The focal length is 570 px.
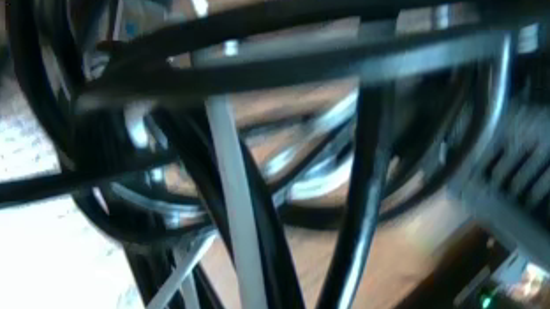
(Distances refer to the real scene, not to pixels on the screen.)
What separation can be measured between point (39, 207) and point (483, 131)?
11.3 cm

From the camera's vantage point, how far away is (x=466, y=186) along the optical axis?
0.412ft

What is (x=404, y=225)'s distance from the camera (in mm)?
337

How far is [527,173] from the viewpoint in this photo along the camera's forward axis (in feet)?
0.389

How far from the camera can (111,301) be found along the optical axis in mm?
188

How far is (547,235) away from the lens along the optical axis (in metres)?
0.123

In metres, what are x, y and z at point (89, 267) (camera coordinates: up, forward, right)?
(-0.035, 0.175, -0.057)

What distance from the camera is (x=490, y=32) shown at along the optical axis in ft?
0.279

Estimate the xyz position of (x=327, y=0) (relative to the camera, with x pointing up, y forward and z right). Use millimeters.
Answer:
(22, 84, 8)

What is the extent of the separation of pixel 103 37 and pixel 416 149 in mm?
75

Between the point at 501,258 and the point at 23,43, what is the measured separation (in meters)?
0.397

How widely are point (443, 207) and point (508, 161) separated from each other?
0.258 meters

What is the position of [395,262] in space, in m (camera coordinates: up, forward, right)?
(-0.067, 0.352, 0.075)

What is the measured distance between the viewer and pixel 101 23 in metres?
0.134

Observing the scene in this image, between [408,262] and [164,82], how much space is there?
0.312 meters

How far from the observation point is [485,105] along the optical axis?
0.343ft

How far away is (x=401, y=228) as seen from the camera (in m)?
0.335
